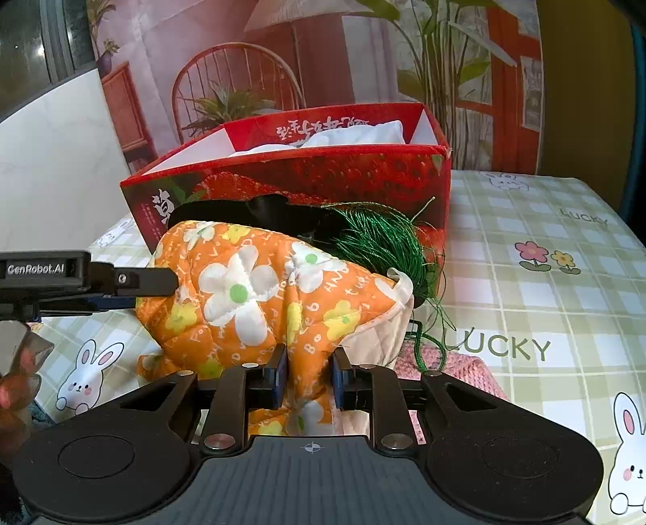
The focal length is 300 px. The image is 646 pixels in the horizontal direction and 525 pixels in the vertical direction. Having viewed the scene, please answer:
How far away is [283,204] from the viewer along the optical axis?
21.9 centimetres

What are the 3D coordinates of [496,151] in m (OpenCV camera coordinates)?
(0.391, -0.268, 0.488)

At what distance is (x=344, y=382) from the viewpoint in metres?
0.093

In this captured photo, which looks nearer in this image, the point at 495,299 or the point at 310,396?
the point at 310,396

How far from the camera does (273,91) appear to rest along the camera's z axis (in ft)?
1.991

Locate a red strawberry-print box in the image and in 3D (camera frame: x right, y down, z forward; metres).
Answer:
(363, 170), at (0.039, -0.075, 0.192)

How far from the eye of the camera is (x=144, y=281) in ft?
0.508

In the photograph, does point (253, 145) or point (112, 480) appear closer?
point (112, 480)

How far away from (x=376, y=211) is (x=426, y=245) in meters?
0.048

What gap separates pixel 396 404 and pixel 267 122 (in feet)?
1.470

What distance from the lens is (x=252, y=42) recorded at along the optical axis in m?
0.532

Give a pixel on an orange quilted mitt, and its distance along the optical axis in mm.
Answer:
[250, 291], 148 mm

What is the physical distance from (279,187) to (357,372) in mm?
166

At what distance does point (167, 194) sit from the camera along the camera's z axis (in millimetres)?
259

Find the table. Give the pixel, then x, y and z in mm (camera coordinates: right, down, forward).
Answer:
[545, 226], at (313, -71, 297)

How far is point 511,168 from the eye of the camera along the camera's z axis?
49.2 centimetres

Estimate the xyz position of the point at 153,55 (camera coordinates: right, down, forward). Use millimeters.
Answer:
(-459, -671, 617)

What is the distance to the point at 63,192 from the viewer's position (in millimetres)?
872

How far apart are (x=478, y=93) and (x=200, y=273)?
1.976 feet
